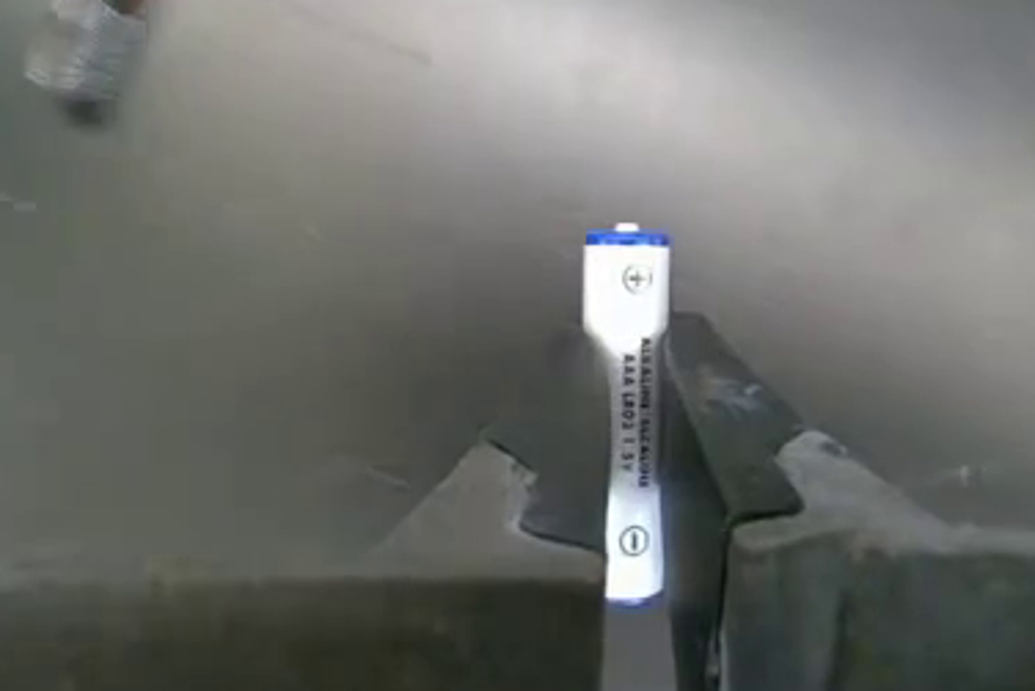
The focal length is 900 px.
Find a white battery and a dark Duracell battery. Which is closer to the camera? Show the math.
White battery: at (623, 251), depth ≈ 10.3 cm
Dark Duracell battery: at (86, 50), depth ≈ 19.1 cm
Compare the depths: 10.3 < 19.1
Closer to the camera: white battery
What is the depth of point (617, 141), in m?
0.182
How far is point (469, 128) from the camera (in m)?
0.185
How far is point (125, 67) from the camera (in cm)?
19.1
